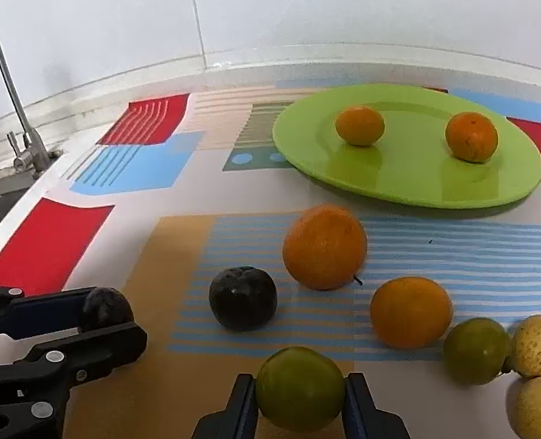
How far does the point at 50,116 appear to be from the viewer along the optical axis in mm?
449

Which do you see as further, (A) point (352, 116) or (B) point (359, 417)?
(A) point (352, 116)

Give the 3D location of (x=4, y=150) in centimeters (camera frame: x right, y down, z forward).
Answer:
(-44.1, -13.9, 47.8)

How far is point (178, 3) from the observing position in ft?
1.168

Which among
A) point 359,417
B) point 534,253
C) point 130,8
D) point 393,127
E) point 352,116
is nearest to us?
point 359,417

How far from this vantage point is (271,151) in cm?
29.5

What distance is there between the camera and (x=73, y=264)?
21.8 centimetres

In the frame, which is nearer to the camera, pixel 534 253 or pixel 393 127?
pixel 534 253

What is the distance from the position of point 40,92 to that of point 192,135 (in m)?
0.307

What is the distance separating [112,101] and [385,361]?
0.447 m

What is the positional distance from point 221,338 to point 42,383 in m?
0.087

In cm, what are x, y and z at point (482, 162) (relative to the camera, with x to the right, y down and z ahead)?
(16.2, -5.1, 24.4)

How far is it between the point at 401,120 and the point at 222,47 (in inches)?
8.72

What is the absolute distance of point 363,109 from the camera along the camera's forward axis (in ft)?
0.870

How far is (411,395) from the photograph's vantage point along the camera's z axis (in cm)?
12.3

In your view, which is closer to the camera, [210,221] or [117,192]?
[210,221]

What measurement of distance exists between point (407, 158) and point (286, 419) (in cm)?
21.7

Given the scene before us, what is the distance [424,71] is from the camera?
1.157 feet

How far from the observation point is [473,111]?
302 millimetres

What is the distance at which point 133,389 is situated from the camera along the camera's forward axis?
0.141 m

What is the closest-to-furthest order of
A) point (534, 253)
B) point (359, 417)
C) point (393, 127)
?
point (359, 417), point (534, 253), point (393, 127)

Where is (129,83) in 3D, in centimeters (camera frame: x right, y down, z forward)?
(-18.1, -18.1, 42.1)

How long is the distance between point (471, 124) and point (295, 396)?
9.16 inches
